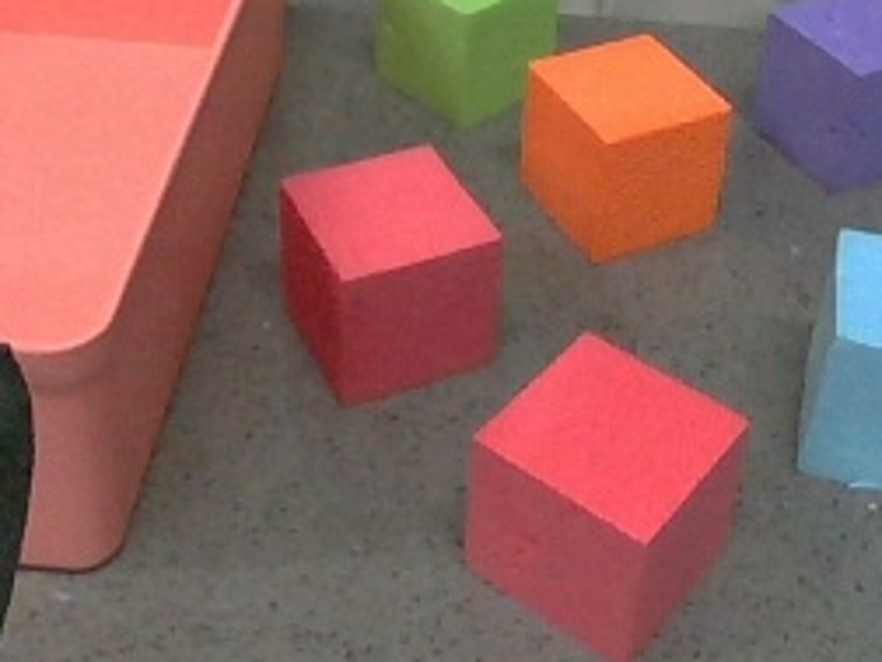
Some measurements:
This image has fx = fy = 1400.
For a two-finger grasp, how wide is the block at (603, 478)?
about 7.9 cm
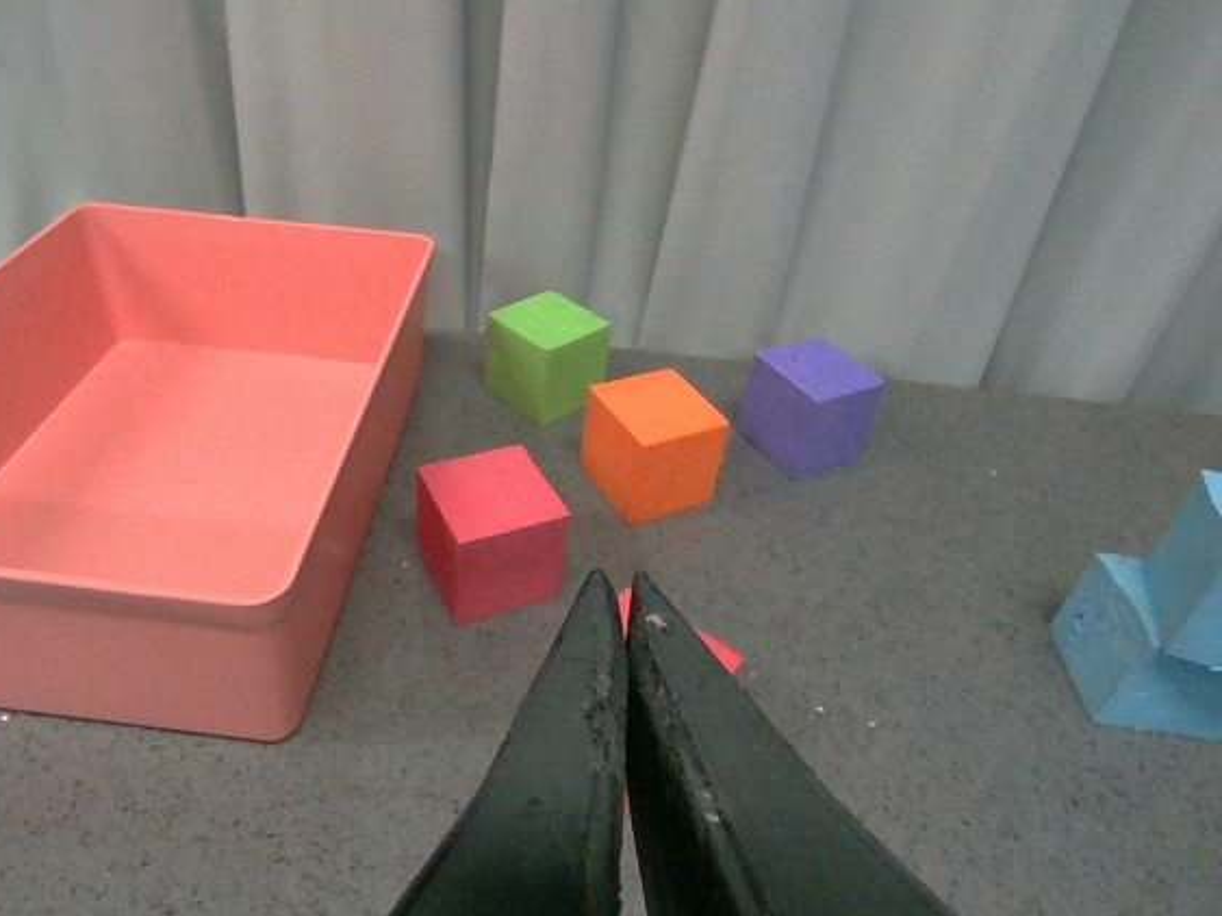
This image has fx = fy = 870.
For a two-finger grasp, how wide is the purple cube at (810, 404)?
about 8.1 cm
